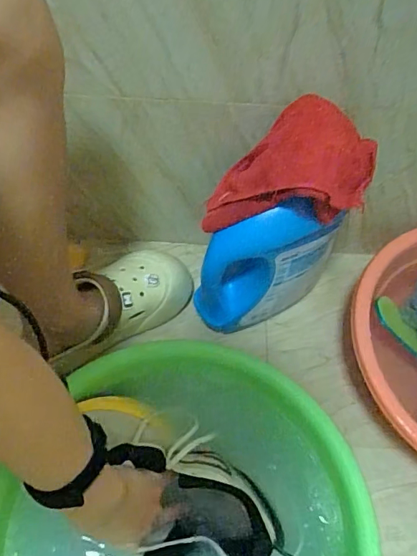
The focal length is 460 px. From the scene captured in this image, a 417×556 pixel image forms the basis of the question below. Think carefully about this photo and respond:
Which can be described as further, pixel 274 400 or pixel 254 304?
pixel 254 304

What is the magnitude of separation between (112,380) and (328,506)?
25.6cm

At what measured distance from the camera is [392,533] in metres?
0.55

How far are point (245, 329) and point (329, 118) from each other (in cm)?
31.6

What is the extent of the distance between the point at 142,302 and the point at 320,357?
26.0 cm

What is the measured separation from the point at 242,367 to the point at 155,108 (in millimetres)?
304

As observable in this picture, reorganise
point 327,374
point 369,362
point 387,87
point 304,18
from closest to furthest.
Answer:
point 304,18 → point 387,87 → point 369,362 → point 327,374

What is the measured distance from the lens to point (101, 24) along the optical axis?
451 mm

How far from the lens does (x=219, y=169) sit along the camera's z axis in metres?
0.59

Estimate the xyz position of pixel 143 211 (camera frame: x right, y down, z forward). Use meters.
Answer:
(-0.096, -0.099, 0.674)

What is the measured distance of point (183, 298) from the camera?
64.6cm

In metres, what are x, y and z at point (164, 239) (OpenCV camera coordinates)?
(-0.069, -0.060, 0.717)

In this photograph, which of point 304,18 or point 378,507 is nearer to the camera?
point 304,18

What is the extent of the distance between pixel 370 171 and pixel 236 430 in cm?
30.5

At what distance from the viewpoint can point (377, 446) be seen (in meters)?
0.60

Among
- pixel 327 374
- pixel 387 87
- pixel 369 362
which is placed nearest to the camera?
pixel 387 87

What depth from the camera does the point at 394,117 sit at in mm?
508

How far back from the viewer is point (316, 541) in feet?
1.50

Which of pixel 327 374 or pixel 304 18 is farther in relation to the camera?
pixel 327 374

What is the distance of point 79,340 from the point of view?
1.946 feet

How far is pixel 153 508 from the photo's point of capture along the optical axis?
1.506 feet

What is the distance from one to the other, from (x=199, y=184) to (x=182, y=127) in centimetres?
9.8

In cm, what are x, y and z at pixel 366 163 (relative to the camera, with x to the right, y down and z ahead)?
(15.8, -11.5, 46.3)
